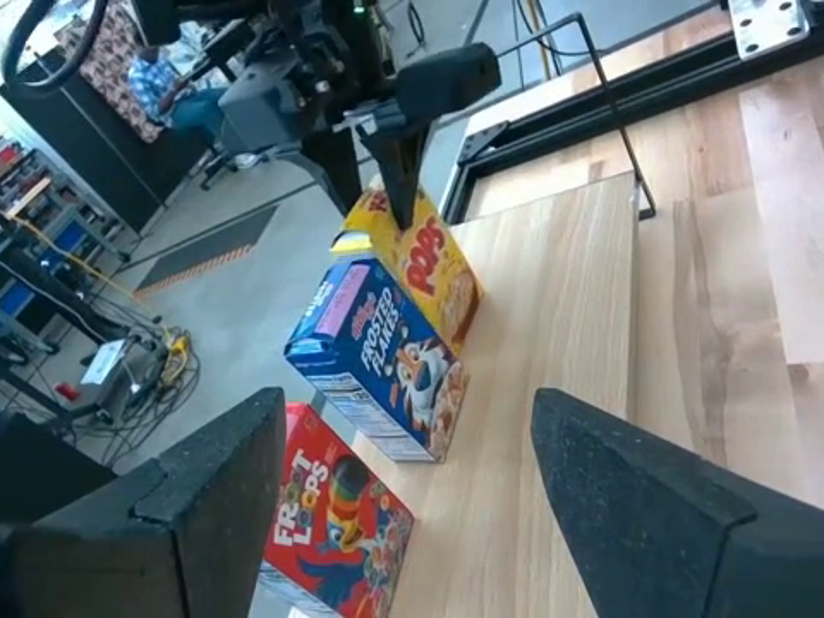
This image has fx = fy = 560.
L/R of the shelf board at (545, 258) w.r.t. gripper	right
